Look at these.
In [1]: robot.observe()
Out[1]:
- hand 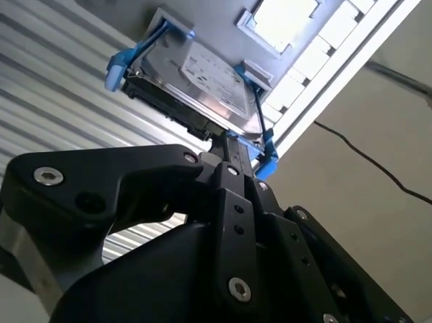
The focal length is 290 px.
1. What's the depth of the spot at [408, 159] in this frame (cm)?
130.8 cm
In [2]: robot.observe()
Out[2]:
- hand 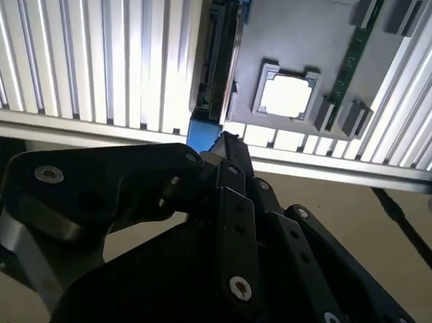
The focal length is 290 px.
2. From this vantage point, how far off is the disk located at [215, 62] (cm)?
16.0 cm
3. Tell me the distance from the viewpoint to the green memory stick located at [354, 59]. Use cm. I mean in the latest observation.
28.2 cm
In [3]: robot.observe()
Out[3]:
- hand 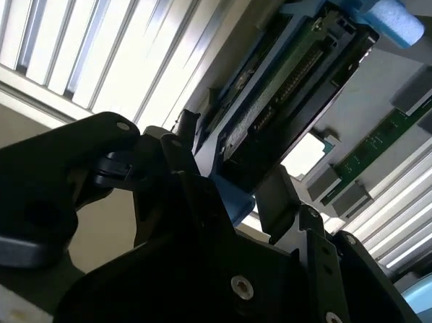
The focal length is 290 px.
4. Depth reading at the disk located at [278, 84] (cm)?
9.9 cm
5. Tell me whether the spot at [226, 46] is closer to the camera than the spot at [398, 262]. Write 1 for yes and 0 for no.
1
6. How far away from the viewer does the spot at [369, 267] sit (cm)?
9.8 cm
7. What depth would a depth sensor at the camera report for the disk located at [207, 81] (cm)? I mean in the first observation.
20.8 cm
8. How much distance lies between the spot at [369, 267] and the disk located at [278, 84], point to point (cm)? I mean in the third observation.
7.1 cm
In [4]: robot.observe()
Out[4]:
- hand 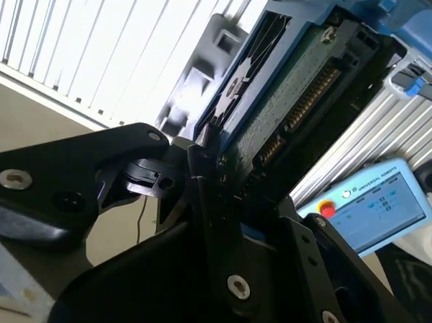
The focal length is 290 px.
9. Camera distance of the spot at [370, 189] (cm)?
55.5 cm
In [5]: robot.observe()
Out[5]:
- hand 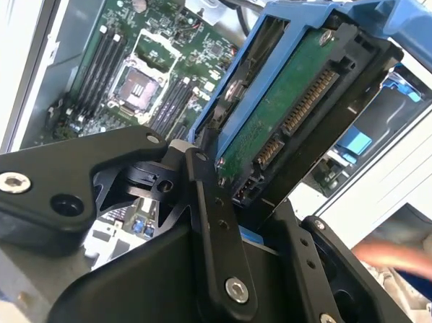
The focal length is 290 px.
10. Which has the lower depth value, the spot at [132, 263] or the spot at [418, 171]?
the spot at [132, 263]
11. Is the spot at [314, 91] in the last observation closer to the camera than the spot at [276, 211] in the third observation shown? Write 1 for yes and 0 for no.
1
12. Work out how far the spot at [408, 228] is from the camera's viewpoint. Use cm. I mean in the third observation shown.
32.3 cm
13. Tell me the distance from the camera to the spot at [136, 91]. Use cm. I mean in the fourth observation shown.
49.6 cm
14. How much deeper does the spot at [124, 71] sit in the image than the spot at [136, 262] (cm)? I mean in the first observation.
8.9 cm
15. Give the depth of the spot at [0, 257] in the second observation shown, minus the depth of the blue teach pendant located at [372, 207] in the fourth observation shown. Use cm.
-50.4 cm
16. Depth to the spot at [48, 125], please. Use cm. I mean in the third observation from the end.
27.8 cm
